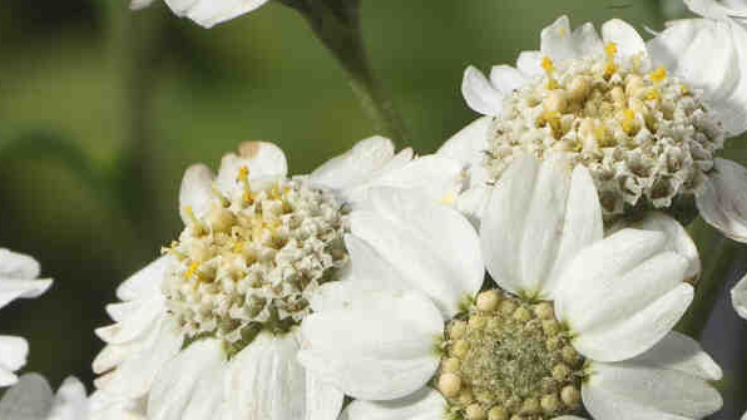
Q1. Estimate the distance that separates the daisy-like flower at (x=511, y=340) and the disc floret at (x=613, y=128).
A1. 0.009 metres.

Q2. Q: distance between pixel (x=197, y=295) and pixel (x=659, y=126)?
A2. 0.018 metres.

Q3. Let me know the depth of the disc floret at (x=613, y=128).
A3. 0.095 metres.

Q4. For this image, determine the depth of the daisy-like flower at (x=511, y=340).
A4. 0.093 metres.

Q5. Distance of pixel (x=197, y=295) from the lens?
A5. 0.098 metres.

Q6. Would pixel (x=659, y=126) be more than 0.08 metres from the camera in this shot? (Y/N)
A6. Y.

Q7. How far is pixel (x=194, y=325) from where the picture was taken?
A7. 0.098 metres.

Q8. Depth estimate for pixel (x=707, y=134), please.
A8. 0.097 metres.

